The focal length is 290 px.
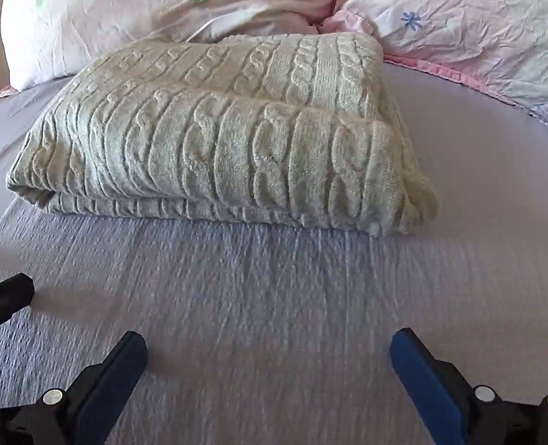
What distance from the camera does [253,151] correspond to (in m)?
0.107

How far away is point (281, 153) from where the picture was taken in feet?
0.350

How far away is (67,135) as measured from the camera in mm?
131

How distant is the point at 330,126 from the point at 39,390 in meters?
0.174

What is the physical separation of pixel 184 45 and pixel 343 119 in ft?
0.483

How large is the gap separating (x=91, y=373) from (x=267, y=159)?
0.096m

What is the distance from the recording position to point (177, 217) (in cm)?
14.7

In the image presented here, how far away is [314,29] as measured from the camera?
303 millimetres

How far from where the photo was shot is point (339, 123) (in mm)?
111

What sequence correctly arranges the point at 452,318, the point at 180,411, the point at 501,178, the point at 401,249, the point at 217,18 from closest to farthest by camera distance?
the point at 180,411, the point at 452,318, the point at 401,249, the point at 501,178, the point at 217,18

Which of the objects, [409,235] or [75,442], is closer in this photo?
[75,442]

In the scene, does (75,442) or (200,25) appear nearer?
(75,442)

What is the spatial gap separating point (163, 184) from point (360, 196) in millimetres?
79

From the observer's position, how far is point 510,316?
111 millimetres

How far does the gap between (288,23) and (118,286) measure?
1.048 ft

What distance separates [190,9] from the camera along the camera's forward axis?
263 millimetres

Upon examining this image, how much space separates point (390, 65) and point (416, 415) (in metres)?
0.367

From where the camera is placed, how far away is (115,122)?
114mm

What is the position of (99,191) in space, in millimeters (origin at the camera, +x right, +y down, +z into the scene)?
(-88, -18, 131)

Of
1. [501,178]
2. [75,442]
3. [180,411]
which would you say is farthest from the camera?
[501,178]

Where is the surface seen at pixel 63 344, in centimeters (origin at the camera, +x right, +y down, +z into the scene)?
(-9.9, 5.4, 10.3)

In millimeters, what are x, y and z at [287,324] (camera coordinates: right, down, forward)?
(6, 41, 114)

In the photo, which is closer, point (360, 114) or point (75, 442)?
point (75, 442)
